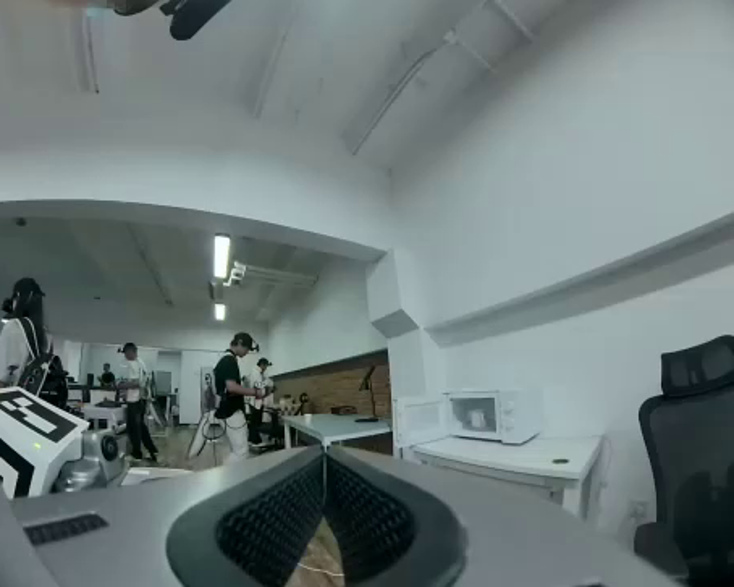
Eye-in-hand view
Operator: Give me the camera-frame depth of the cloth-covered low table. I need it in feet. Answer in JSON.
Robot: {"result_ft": null}
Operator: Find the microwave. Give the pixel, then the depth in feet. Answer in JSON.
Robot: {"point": [495, 416], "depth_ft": 3.5}
